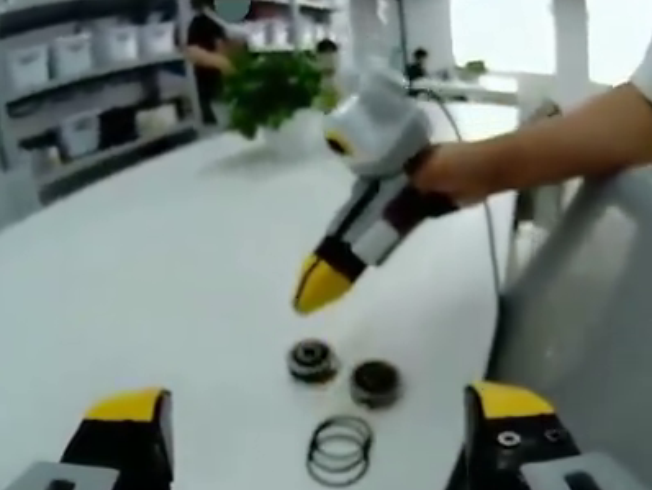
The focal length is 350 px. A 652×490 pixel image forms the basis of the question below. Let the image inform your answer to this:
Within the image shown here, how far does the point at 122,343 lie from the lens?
33.6 cm

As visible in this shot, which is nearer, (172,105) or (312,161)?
(312,161)

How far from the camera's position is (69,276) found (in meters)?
0.47

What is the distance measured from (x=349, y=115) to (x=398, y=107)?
0.04 meters

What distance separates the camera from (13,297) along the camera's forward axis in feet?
1.36

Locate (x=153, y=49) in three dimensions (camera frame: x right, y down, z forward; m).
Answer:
(-1.166, -1.319, 1.888)

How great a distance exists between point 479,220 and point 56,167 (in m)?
2.24

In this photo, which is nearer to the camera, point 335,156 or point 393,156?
point 393,156

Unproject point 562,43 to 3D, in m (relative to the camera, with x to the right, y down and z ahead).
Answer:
(3.349, -2.732, 3.414)

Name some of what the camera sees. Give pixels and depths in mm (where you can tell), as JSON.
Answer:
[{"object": "rings", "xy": [338, 448]}, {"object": "plant", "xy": [274, 90], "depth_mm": 811}]

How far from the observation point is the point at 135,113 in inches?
80.87

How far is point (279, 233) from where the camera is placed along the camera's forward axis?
1.779ft

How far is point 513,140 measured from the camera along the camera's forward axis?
0.27m

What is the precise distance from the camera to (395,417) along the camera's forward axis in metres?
0.25

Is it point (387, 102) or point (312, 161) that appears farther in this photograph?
point (312, 161)

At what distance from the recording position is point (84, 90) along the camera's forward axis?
75.39 inches

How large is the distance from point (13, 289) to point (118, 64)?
190.0 cm

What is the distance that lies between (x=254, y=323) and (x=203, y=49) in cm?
155.5
